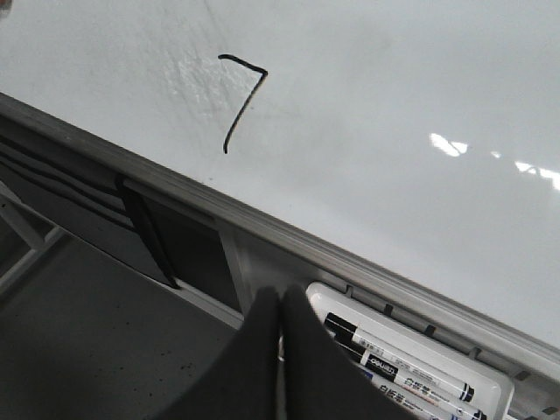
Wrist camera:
Prompt: whether the point at column 242, row 24 is farther from the viewer than the point at column 151, row 290
(yes/no)
Response: no

Prompt: Which is more close to camera, the point at column 12, row 279 or the point at column 411, row 227?
Response: the point at column 411, row 227

Prompt: Report the depth value at the point at column 473, row 281.
Response: 261 mm

Prompt: Depth reading at the point at column 122, row 399?
Response: 1015 mm

